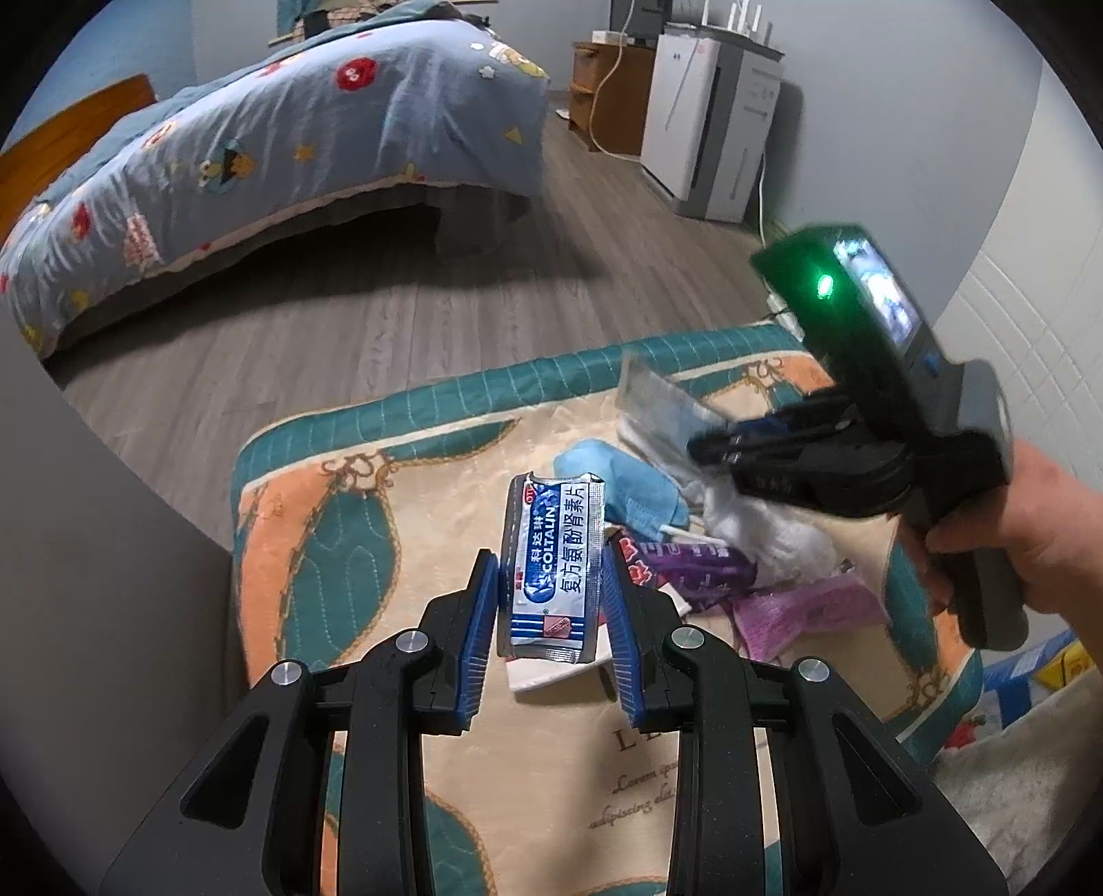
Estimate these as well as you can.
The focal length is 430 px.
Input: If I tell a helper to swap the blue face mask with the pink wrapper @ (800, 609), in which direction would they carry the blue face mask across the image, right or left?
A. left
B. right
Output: B. right
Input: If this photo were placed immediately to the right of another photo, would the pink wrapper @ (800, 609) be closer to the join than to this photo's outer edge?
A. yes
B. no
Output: B. no
